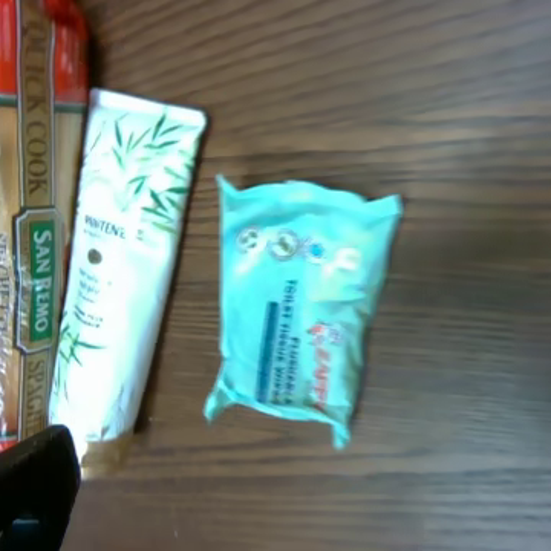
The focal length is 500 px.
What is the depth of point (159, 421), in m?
0.314
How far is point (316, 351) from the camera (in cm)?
24.6
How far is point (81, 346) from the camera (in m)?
0.265
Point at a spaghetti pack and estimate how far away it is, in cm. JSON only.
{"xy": [5, 230], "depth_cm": 24.5}
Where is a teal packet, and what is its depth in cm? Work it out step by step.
Position in the image: (296, 314)
Edge pixels: (274, 416), (311, 184)
Size in pixels = √((311 − 274)² + (416 − 184)²) = 235 px
True size ≈ 12.1 cm
Distance = focal length × true size ÷ size in pixels = 500 × 12.1 ÷ 235 = 25.7 cm
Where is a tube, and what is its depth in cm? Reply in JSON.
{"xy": [120, 260], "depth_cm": 25.9}
